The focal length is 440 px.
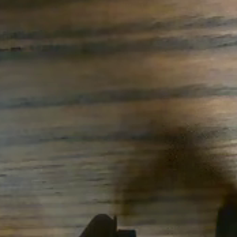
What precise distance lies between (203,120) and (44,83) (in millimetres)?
33

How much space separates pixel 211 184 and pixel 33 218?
0.042 metres

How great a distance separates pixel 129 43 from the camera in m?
0.083

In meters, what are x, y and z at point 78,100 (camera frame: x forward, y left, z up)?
(0.090, 0.008, 0.004)

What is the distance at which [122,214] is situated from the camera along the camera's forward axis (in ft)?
0.336

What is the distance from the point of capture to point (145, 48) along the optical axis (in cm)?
8.3

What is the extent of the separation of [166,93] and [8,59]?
32 millimetres

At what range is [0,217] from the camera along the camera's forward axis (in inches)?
4.24

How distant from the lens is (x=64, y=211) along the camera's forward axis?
10.4 cm

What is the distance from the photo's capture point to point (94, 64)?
8.6 centimetres

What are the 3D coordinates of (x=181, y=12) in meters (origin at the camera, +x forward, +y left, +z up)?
(0.079, -0.012, 0.019)

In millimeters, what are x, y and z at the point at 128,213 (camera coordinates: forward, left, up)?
(102, -3, -21)

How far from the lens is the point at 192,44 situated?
0.082 meters

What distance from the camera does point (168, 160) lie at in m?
0.094

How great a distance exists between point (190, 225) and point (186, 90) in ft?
0.109

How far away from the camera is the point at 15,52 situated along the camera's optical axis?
0.287ft
